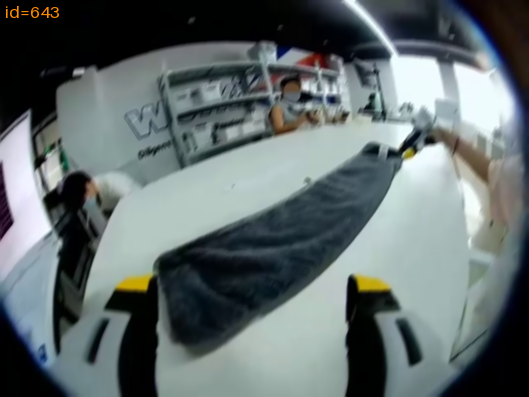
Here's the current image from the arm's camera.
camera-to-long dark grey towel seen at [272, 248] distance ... 22.4 centimeters.
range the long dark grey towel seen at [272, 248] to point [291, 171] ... 34.2 centimeters.
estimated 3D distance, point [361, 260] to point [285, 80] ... 185.9 centimeters.
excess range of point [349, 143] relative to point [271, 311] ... 53.7 centimeters.
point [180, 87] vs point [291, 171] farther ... Point [180, 87].
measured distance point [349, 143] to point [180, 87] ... 254.5 centimeters.
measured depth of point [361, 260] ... 18.9 centimeters.
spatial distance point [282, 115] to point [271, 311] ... 167.9 centimeters.
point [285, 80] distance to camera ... 150.2 centimeters.
